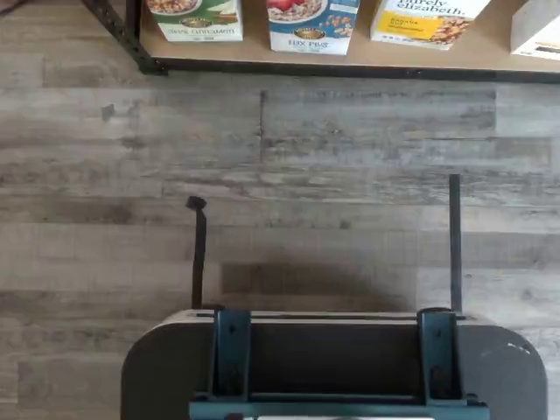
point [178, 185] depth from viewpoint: 38 inches.
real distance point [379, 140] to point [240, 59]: 11 inches.
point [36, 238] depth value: 38 inches.
